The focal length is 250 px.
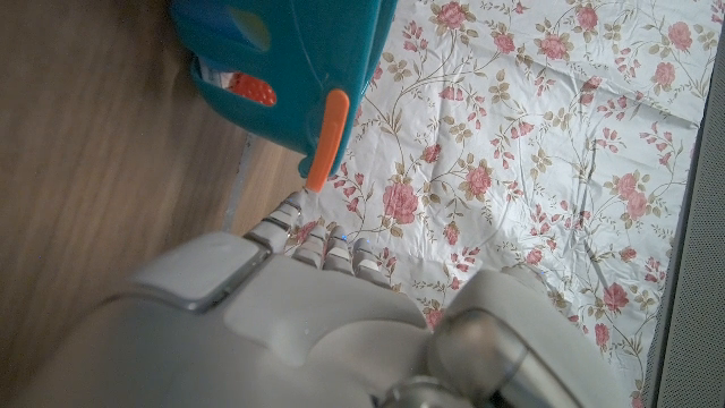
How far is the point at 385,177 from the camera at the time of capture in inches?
21.36

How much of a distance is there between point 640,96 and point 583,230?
1.023ft

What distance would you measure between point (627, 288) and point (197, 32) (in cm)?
86.1

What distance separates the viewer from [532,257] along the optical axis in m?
0.558

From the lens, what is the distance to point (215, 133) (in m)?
0.187

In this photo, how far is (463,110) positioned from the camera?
55.9 centimetres

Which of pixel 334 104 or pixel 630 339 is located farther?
pixel 630 339

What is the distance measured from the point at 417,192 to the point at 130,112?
1.595 ft

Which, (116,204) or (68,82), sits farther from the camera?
(116,204)

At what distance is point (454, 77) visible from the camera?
0.555 m

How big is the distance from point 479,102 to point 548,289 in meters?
0.412

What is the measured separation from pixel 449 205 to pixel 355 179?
0.700 ft

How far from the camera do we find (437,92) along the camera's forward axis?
21.80 inches

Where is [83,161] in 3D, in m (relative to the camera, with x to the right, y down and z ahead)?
(-0.118, -0.020, 0.105)

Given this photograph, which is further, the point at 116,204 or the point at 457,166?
the point at 457,166

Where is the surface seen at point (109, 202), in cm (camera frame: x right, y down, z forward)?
(-12.3, -0.4, 12.0)

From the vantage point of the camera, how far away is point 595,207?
0.579m

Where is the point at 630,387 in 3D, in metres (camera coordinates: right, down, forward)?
(0.617, 0.379, 0.591)

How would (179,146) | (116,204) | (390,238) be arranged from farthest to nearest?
(390,238) > (179,146) > (116,204)

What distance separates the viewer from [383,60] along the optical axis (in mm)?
539

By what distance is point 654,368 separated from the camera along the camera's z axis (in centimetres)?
63.4

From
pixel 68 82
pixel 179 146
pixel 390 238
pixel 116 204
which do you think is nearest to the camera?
pixel 68 82

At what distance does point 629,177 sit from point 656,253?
17.8cm
